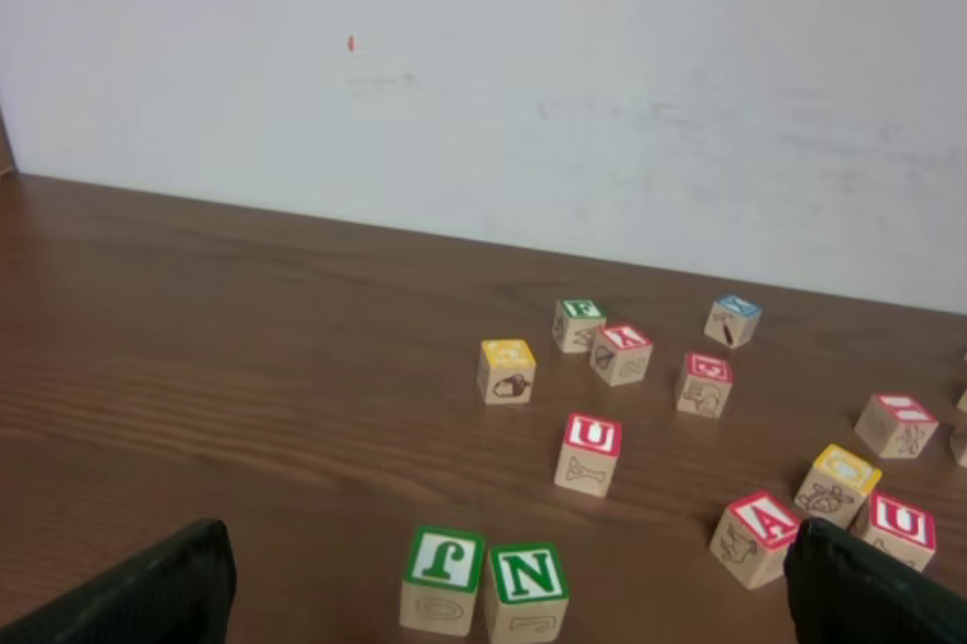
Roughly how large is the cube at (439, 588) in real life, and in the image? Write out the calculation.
Physical size: about 4.2 cm
Edge pixels: (432, 632), (450, 530)
Apparent size = sqrt((450 - 432)^2 + (632 - 530)^2) = 104 px
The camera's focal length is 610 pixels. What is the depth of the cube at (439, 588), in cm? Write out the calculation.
Distance = focal length * physical size / apparent size = 610 * 4.2 / 104 = 24.6 cm
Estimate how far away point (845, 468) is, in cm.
33.6
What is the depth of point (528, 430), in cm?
37.5
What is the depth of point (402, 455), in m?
0.344
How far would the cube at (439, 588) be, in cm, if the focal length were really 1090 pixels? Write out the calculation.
Distance = focal length * physical size / apparent size = 1090 * 4.2 / 104 = 44.0 cm
